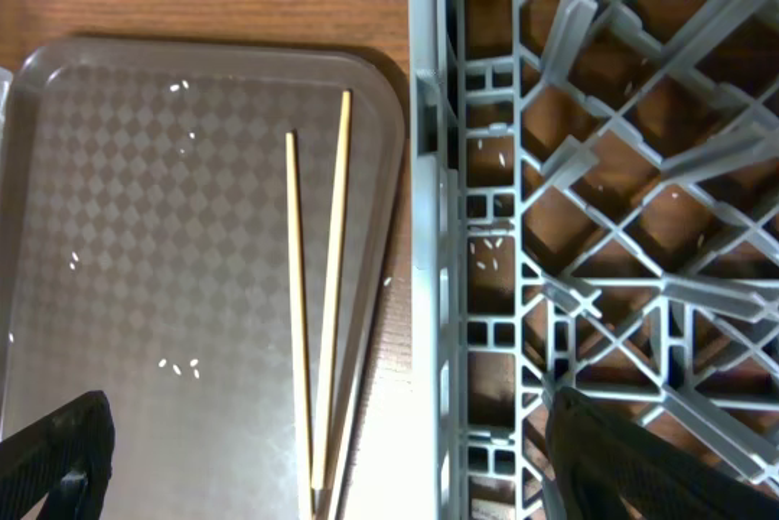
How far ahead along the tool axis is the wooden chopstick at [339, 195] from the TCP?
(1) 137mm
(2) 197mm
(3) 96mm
(2)
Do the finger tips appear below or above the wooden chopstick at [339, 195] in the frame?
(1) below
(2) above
(1)
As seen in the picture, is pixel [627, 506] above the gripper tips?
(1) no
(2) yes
(1)
